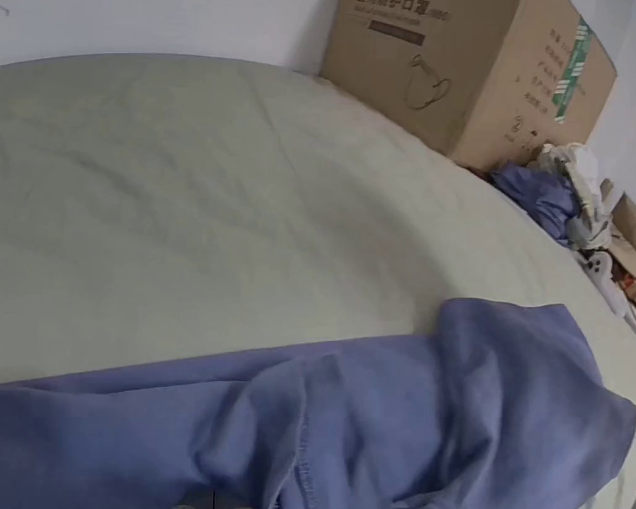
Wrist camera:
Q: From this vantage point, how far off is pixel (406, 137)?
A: 69.0 centimeters
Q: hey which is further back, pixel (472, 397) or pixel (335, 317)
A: pixel (335, 317)
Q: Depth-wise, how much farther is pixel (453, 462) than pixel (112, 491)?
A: 5.6 centimeters
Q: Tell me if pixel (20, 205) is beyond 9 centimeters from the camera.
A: yes
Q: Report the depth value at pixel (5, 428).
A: 7.5 centimeters
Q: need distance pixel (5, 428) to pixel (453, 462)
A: 18.5 centimeters
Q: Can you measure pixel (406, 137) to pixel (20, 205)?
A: 65.9 centimeters
